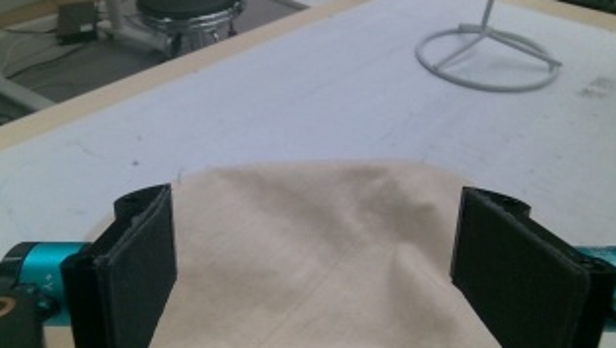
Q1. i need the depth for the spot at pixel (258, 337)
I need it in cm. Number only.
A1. 19.8

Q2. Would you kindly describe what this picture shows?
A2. Two black gripper jaws with teal parts are held over a beige cloth on a white table, with a round grey wire stand and a stool in the background.

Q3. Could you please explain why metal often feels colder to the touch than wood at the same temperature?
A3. Metal conducts heat away from your skin faster than wood does.

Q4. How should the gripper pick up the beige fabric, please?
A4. Gently pinch a raised fold.

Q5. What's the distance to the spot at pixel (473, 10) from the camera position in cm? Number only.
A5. 56.6

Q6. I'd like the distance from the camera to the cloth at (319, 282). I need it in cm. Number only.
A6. 21.9

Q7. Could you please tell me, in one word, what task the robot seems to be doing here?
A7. Manipulation

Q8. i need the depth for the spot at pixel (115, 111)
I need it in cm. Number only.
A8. 38.1

